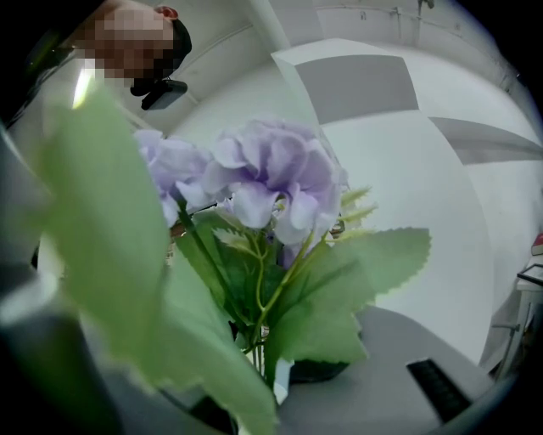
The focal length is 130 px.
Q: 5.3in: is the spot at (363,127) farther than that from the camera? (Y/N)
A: Y
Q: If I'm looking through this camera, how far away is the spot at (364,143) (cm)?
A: About 27cm
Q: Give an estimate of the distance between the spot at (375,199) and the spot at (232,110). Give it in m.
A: About 1.00m
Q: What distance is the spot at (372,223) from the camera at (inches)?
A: About 9in
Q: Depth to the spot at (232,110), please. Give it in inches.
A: About 28in
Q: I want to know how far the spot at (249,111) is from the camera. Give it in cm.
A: About 63cm
